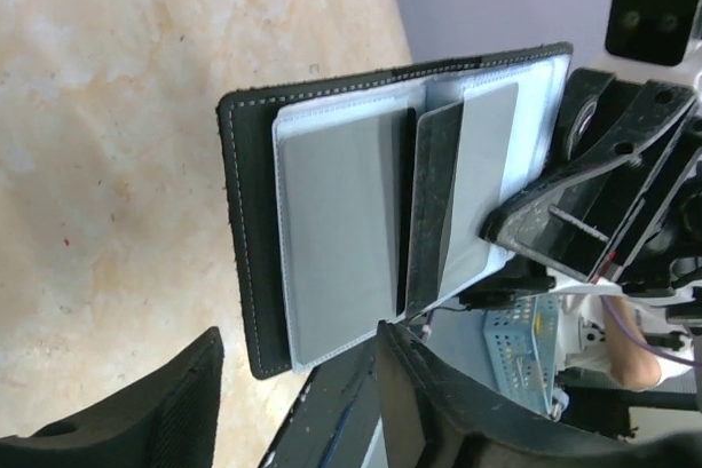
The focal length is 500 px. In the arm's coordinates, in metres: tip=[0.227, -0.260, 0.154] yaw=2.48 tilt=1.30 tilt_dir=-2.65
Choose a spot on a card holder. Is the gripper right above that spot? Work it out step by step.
Card holder: pixel (250, 108)
Spot straight below the gripper: (53, 347)
Offset right in the picture: about -0.028 m, ignoring height (the point only appears right of the landing spot because of the viewpoint)
Offset up in the picture: about 0.062 m
Picture right, in the arm's axes = (cos(yaw), sin(yaw)) = (cos(2.48), sin(2.48)) = (-0.789, 0.614)
Picture up, in the arm's axes = (-sin(yaw), cos(yaw)) = (-0.614, -0.789)
Move = offset right * picture right + offset up * picture up = -0.028 * (-0.789, 0.614) + 0.062 * (-0.614, -0.789) = (-0.016, -0.066) m
New position = tip + move = (0.227, -0.260) + (-0.016, -0.066) = (0.211, -0.326) m
Distance to move = sqrt((-0.016)^2 + (-0.066)^2) = 0.068 m
Lined up (within 0.02 m)? 0.068 >= 0.02, so no
